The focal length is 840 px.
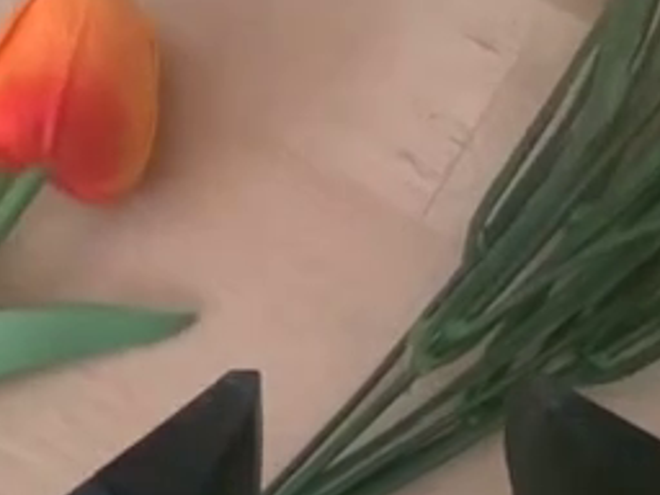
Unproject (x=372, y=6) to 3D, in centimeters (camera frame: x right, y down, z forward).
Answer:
(0.8, -4.5, 15.7)

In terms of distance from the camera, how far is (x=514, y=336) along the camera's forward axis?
0.133 meters

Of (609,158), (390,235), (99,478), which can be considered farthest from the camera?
(390,235)

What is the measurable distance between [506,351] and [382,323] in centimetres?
2.3

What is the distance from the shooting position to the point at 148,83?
148mm

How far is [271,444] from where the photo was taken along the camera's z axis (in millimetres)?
147

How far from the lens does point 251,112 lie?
15.9 centimetres

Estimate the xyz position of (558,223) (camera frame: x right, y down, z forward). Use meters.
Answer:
(0.035, -0.004, 0.130)

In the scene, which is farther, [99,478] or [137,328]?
[137,328]

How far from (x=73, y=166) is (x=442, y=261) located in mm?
66

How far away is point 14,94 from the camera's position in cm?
13.8

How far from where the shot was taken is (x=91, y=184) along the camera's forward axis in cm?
15.0

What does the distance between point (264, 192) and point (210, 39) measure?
0.034m

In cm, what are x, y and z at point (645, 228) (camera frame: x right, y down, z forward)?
(4.6, -0.3, 12.3)

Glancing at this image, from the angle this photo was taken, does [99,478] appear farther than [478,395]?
No

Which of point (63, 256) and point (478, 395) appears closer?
point (478, 395)

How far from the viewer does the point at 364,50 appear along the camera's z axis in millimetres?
155

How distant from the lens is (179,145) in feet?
0.532

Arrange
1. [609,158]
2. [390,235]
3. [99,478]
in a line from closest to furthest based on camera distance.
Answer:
[99,478] < [609,158] < [390,235]

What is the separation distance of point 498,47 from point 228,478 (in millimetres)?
100

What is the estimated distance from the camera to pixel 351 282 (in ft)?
0.487

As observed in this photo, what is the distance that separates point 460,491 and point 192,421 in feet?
0.221

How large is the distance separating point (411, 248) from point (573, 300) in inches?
1.19
